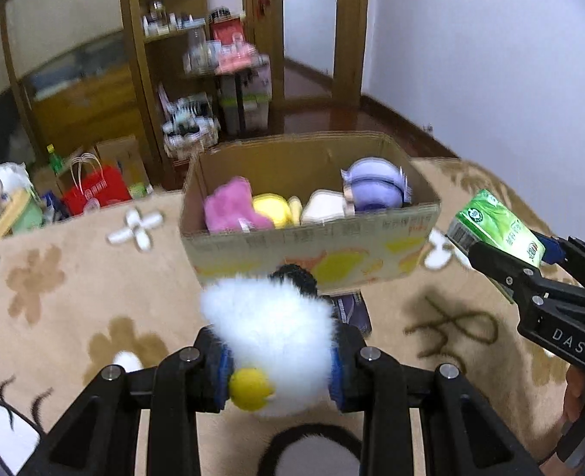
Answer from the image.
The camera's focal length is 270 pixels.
**In the actual world, the cardboard box at (x=308, y=251) is how far from the white plush toy at (x=270, y=324)?**
Around 155 millimeters, point to point.

**In the actual world, the surface at (x=467, y=347) is how far from the pink toy at (x=231, y=209)?**
Around 299 millimeters, point to point.

**In the actual world, the surface at (x=308, y=371) is how far from the surface at (x=121, y=189)?**
Around 989 millimeters, point to point.

**In the actual world, the surface at (x=247, y=90) is how far from the surface at (x=246, y=91)?**
Around 9 millimeters, point to point.

**In the actual world, the surface at (x=418, y=155) is how far from the surface at (x=297, y=114)?**
Around 896 millimeters, point to point.

